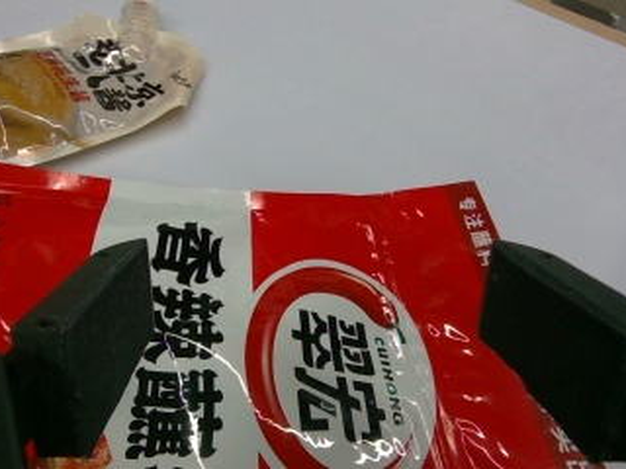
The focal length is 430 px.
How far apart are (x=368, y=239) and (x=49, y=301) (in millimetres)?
133

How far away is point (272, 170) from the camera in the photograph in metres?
0.197

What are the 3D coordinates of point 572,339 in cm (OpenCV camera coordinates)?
(4.4, 1.8, 7.6)

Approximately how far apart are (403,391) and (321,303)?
0.132 feet

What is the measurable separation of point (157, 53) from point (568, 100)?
25.5 cm

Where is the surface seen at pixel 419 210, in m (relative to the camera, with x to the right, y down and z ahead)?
(0.046, -0.011, 0.190)

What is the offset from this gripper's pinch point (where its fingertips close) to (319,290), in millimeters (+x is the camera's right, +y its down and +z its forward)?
(3, 15, 49)

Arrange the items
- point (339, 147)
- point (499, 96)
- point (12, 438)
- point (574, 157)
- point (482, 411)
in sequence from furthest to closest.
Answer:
point (499, 96) → point (574, 157) → point (339, 147) → point (482, 411) → point (12, 438)

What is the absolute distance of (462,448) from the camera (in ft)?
0.439

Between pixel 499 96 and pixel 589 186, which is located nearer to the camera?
pixel 589 186

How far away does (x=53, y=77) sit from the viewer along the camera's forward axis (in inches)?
7.34

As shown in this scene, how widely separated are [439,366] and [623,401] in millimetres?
84

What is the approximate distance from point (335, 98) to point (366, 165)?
0.174ft

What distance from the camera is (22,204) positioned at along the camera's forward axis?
0.141 metres

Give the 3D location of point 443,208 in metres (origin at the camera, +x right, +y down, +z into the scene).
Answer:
(0.056, -0.012, 0.190)

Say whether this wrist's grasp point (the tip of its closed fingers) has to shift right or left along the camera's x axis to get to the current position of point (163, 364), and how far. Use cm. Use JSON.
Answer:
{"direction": "left", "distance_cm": 4.7}

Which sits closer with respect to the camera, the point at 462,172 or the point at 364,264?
the point at 364,264

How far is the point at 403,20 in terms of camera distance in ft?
1.025

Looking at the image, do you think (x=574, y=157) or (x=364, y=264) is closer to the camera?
(x=364, y=264)

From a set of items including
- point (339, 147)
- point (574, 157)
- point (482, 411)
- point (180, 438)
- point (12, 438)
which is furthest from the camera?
point (574, 157)

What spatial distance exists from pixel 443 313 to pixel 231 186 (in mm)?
101

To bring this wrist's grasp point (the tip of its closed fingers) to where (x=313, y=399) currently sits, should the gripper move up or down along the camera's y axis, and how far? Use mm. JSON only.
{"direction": "down", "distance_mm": 46}

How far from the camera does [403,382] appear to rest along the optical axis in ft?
0.473

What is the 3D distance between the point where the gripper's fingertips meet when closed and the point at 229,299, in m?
0.051

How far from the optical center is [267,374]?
5.39 inches

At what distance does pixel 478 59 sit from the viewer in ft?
0.971

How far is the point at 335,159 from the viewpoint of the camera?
21.0 cm
